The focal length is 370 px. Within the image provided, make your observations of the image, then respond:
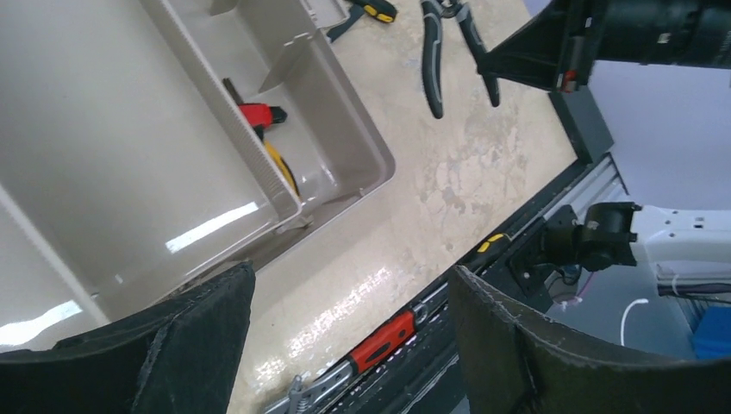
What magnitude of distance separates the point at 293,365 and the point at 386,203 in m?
0.225

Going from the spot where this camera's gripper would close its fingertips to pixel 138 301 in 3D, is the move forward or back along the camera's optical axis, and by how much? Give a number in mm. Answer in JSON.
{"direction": "forward", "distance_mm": 89}

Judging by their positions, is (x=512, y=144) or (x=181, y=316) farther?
(x=512, y=144)

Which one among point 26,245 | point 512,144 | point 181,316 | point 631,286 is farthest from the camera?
point 631,286

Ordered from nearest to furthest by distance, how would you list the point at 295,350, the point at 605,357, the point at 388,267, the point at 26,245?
the point at 605,357 < the point at 26,245 < the point at 295,350 < the point at 388,267

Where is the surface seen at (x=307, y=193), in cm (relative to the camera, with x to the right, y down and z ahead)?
(-7.6, -2.0, 44.0)

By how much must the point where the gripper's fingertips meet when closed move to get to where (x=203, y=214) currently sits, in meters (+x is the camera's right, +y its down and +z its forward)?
(-0.112, -0.021, 0.115)

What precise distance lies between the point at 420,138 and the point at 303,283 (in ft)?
0.873

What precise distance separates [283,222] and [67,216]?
13.0 centimetres

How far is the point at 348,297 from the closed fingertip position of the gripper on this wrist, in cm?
30.8

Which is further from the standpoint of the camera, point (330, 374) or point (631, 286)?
point (631, 286)

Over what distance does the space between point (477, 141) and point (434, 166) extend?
10.4 centimetres

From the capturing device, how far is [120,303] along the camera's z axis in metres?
0.233

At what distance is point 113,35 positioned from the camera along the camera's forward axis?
25.2cm

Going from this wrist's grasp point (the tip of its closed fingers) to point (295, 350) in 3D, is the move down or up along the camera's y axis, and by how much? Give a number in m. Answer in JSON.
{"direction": "down", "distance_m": 0.129}

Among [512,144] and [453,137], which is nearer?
[453,137]

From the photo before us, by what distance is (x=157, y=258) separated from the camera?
0.246 metres

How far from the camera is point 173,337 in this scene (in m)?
0.084

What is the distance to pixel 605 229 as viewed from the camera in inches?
19.75

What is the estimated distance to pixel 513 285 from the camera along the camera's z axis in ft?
1.874

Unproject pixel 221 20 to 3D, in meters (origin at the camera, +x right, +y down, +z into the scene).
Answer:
(-0.173, -0.219, 0.424)

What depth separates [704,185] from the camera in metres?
0.666

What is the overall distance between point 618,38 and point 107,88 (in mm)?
374

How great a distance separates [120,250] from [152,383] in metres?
0.199

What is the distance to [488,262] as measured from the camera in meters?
0.560

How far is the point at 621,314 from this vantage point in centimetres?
69.1

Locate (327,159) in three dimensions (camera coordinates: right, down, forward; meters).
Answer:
(-0.054, -0.062, 0.451)
